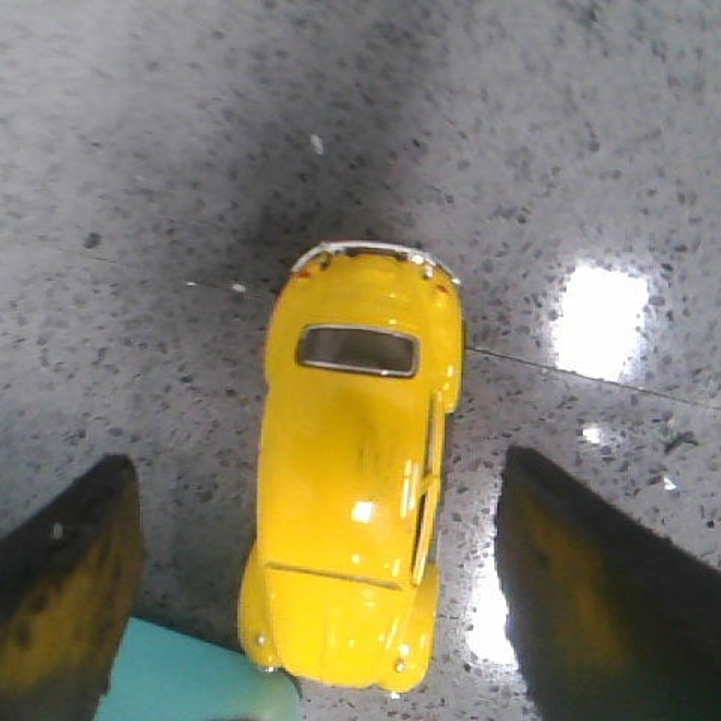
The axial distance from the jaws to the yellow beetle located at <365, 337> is 5 cm.
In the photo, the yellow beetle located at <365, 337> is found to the right of the gripper.
